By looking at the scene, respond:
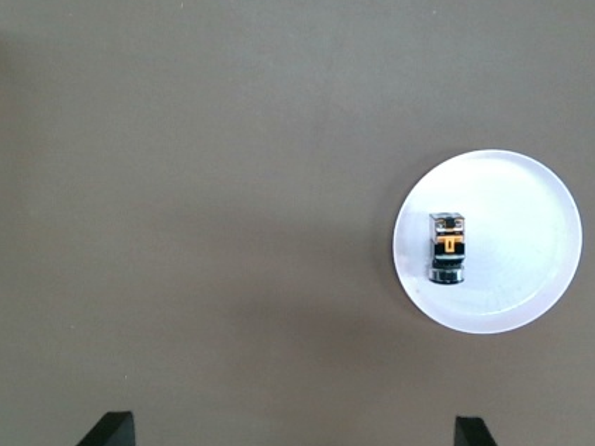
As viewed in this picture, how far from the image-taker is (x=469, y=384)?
22.44 inches

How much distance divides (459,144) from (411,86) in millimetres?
74

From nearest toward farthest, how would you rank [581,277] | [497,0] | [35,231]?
[497,0] < [581,277] < [35,231]

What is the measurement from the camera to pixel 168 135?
1.819 ft

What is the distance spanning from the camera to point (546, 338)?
1.816 ft

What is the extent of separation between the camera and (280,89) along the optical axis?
1.759ft

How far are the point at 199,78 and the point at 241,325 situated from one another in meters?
0.26

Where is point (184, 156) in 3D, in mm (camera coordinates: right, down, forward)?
(-112, -66, 557)

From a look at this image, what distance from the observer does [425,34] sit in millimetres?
515

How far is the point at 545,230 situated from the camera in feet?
1.74

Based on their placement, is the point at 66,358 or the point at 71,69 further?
the point at 66,358

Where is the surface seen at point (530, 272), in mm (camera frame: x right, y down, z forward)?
(239, 50, 540)

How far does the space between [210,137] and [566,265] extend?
380 millimetres

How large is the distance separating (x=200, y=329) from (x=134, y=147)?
201 millimetres

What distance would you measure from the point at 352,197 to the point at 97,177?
260mm

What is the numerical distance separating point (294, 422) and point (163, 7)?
1.471ft

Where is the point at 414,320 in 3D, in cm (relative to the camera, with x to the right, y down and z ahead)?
(12.3, 10.2, 56.4)

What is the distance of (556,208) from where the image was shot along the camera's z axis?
1.715 ft

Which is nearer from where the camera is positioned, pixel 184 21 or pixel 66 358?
pixel 184 21

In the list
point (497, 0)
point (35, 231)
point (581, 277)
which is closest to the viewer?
point (497, 0)

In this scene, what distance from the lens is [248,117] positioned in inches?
21.42

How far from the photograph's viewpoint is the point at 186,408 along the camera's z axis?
1.981 ft
